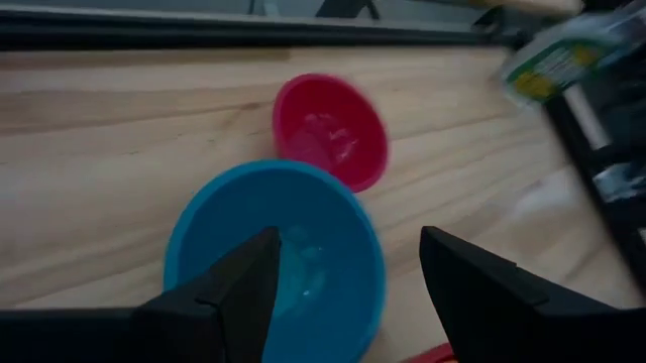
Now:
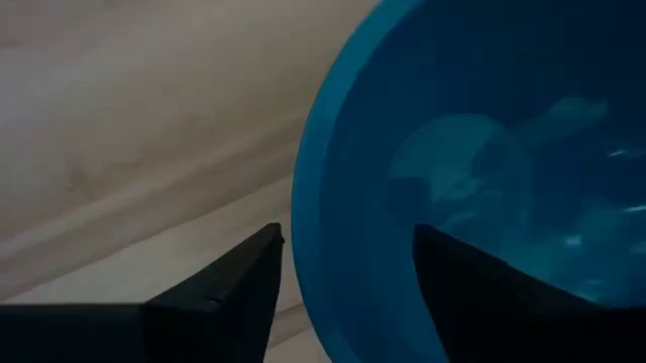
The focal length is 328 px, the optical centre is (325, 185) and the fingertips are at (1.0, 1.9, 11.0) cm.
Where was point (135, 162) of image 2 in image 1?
[57, 240]
